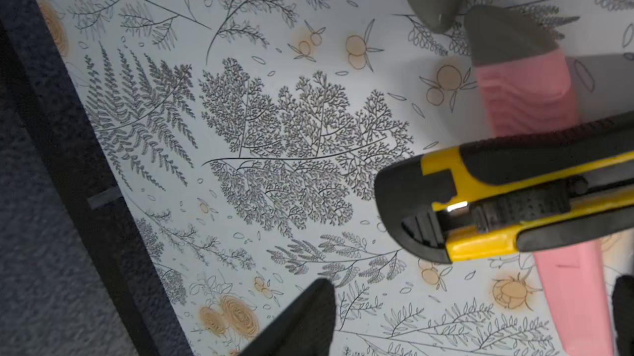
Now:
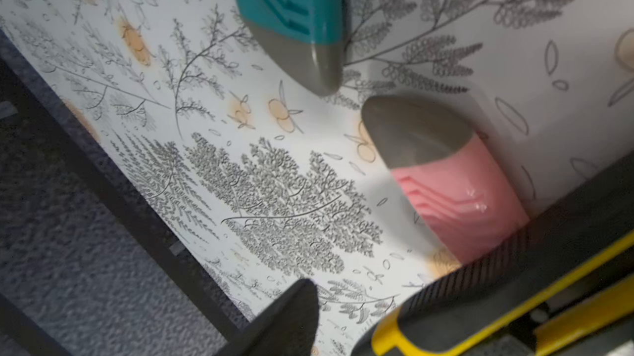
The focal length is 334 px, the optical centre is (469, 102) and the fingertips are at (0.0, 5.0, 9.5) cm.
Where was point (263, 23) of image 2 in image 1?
out of view
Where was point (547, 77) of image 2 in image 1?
[621, 49]
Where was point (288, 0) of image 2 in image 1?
out of view
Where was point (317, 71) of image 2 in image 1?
[441, 8]
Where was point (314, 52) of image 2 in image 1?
out of view
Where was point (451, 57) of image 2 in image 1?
[550, 23]
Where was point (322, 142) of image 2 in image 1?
[391, 82]
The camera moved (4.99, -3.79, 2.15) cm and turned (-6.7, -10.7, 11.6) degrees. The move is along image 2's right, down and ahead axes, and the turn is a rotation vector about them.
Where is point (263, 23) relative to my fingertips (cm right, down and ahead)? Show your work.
In image 1: out of view, so can't triangulate
Estimated depth ≈ 9.4 cm
Right of the camera = (x - centre x) × depth / focal length = (263 - 469) × 9.4 / 334 = -5.8 cm
Down from the camera = (y - centre y) × depth / focal length = (23 - 102) × 9.4 / 334 = -2.2 cm
From the fingertips = (right, down, depth) - fingertips = (-5.8, -2.2, 9.4) - (0.0, 5.0, 9.5) = (-5.8, -7.2, -0.1) cm
Would the fingertips close on that exact spot? no
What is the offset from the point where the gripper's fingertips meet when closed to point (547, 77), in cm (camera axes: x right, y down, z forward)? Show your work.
In image 1: (621, 49)
Lens distortion: small
With the camera's turn undone = (621, 49) rotated by (6.7, 10.7, -11.6) degrees = (690, -41)
Shift in x = 690 - 547 = 143 px
Pixels from centre = 690 - 469 = 221 px
Depth = (focal length × move right - pixels from centre × move ahead) / shift = (334 × 4.99 - 221 × 2.15) / 143 = (1666.66 - 475.15) / 143 = 1191.51 / 143 = 8.3 cm
Right of the camera = (x - centre x) × depth / focal length = (547 - 469) × 8.3 / 334 = 1.9 cm
Down from the camera = (y - centre y) × depth / focal length = (77 - 102) × 8.3 / 334 = -0.6 cm
From the fingertips = (right, down, depth) - fingertips = (1.9, -0.6, 8.3) - (0.0, 5.0, 9.5) = (1.9, -5.6, -1.2) cm
Would the fingertips close on that exact spot? no
